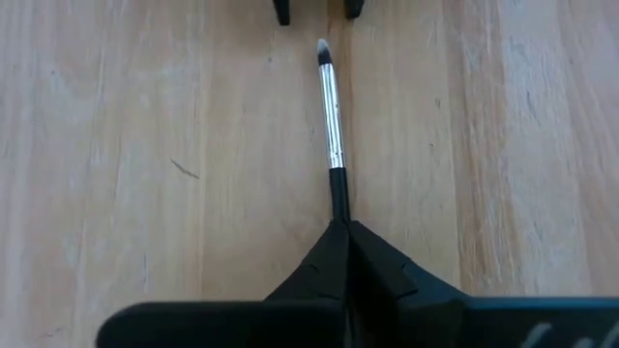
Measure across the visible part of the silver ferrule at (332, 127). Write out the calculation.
True span ~ 3.7 cm
Endpoints: (326, 64), (337, 167)
Span in pixels = sqrt((337 - 326)**2 + (167 - 64)**2) = 104 px
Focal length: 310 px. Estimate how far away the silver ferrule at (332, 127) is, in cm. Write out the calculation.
Depth = focal length * true span / span in pixels = 310 * 3.7 / 104 = 11.0 cm
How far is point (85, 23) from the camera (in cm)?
11.9
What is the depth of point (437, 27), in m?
0.118
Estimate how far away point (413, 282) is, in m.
0.063
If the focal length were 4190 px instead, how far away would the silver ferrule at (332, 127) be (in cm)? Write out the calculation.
Depth = focal length * true span / span in pixels = 4190 * 3.7 / 104 = 149.1 cm
